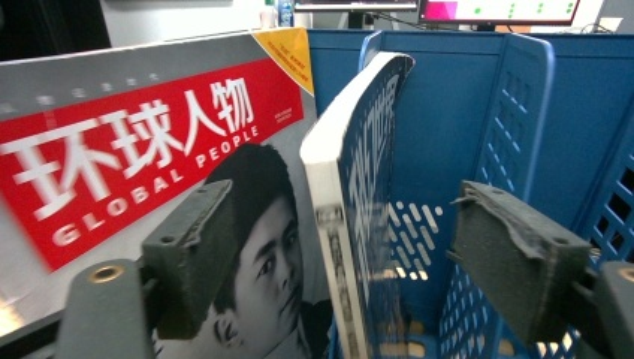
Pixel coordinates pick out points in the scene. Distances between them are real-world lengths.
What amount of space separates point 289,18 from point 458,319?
1.48 meters

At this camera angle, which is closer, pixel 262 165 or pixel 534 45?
pixel 534 45

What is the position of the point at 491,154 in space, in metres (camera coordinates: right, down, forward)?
(0.116, -0.017, 0.212)

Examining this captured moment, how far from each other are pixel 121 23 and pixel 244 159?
1.63 metres

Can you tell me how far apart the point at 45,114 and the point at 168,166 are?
0.05 metres

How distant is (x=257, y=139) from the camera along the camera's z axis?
0.669ft

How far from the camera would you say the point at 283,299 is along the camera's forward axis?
230 millimetres

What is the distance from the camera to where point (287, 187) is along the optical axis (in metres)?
0.24

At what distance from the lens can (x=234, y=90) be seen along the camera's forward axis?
0.18 metres

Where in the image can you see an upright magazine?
[359, 187]

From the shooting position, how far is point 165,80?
14.5 cm

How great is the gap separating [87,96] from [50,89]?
11mm

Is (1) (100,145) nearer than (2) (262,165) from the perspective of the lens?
Yes

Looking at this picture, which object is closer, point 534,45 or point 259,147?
point 534,45

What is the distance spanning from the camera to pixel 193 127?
0.522 ft

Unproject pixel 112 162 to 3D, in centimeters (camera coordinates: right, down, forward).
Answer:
(-7.8, -0.7, 12.4)

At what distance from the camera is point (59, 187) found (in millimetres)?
108

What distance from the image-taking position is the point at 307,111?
0.822 feet
